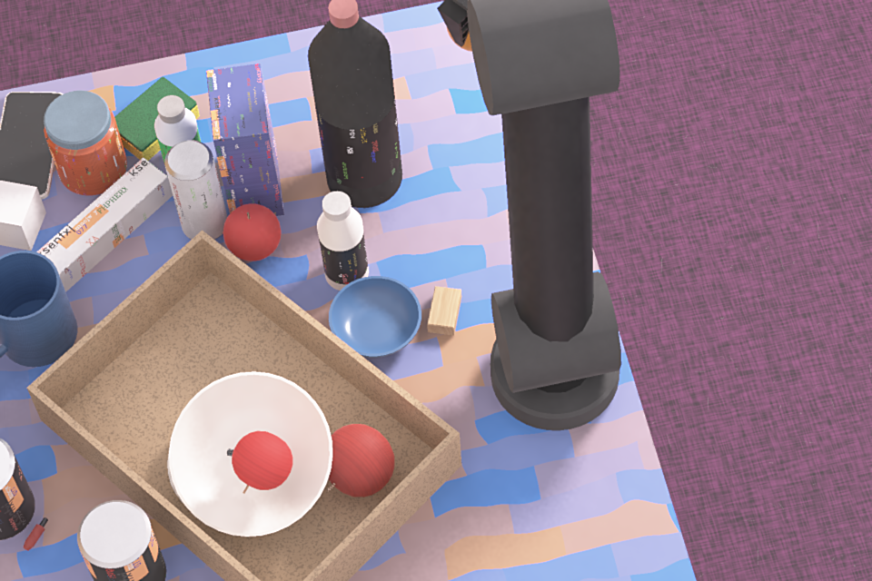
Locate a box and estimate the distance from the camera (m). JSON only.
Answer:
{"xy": [244, 137], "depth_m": 2.287}

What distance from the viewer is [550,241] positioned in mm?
2046

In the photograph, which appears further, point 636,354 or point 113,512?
point 636,354

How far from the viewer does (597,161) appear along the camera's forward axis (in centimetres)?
333.0

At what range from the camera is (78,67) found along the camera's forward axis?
3.467 meters

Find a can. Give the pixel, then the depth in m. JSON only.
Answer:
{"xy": [196, 189], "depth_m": 2.316}

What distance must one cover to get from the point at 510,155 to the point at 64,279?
630mm

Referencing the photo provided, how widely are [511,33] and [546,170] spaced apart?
0.559 ft

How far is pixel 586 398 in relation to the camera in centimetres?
225.0

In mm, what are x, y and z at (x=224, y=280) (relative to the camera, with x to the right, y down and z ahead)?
(-236, -12, 2371)

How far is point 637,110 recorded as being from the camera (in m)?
3.376

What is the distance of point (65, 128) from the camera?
2370 mm

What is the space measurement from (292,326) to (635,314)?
3.222 feet

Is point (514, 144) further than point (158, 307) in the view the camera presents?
No

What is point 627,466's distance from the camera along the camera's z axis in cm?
224.6

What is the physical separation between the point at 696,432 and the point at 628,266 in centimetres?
29.7

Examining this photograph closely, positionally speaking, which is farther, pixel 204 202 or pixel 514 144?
pixel 204 202

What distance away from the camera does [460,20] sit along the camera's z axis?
87.03 inches

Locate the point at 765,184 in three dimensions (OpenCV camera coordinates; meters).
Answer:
(0.511, -0.164, 3.294)
